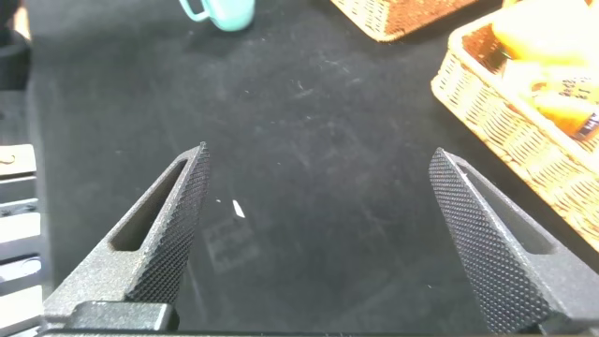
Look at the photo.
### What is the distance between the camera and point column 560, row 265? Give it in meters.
The depth is 0.079 meters.

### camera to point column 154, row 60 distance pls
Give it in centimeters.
44.6 centimeters, roughly.

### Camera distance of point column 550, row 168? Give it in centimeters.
It's about 26.9 centimeters away.

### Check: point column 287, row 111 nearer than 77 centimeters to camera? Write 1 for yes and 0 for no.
1

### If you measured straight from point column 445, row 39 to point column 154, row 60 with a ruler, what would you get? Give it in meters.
roughly 0.412 meters

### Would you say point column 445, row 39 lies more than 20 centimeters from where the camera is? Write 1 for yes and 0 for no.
1

